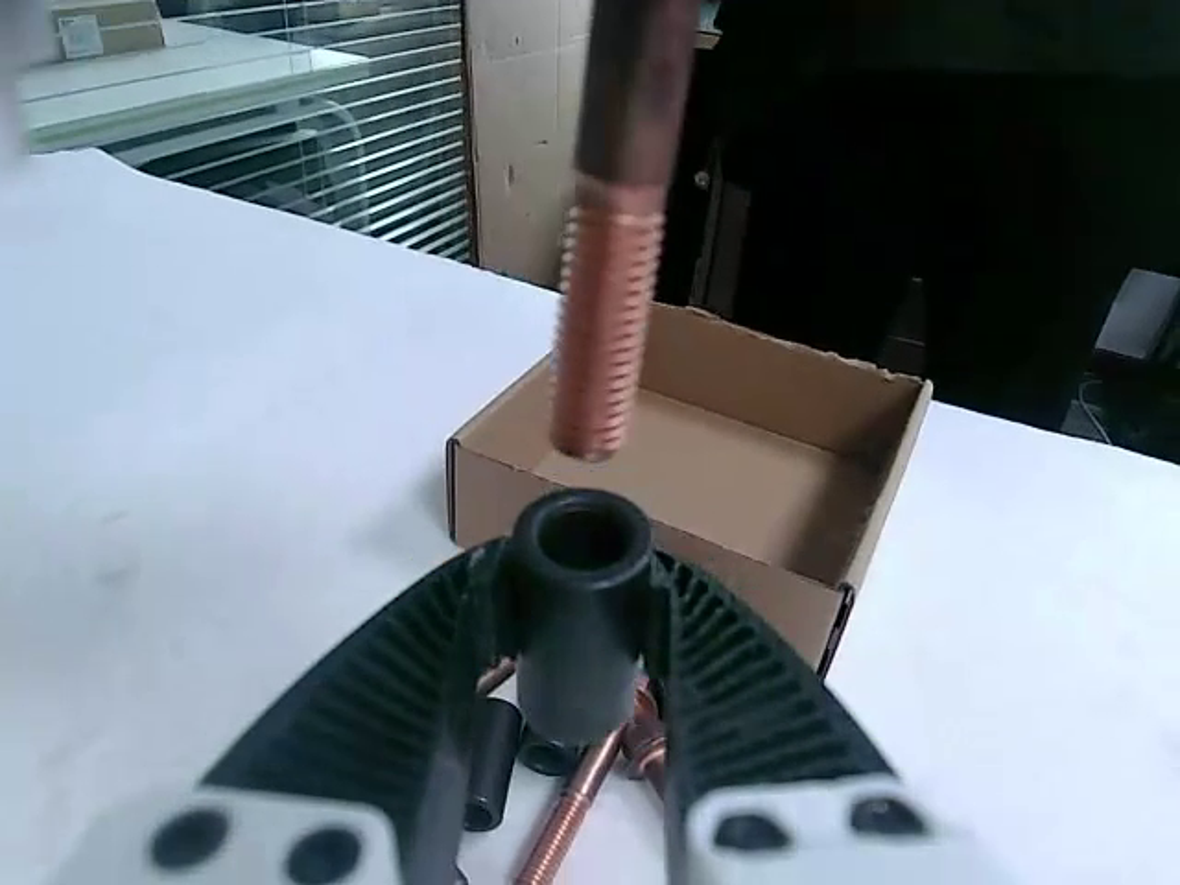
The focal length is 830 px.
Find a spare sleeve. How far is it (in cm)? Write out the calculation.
Position in the image: (485, 784)
Edge pixels: (488, 830), (500, 700)
Size in the image = √((500 - 488)² + (830 - 700)²) = 131 px
Actual size ≈ 3.8 cm
Distance from the camera = focal length · actual size / size in the image = 830 · 3.8 / 131 = 24.1 cm
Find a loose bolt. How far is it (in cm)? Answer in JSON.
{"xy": [559, 836], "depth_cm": 23.3}
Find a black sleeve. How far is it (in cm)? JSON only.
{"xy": [579, 653], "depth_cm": 12.3}
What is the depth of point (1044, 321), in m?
0.805
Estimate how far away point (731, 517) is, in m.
0.360
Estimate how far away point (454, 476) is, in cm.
31.4
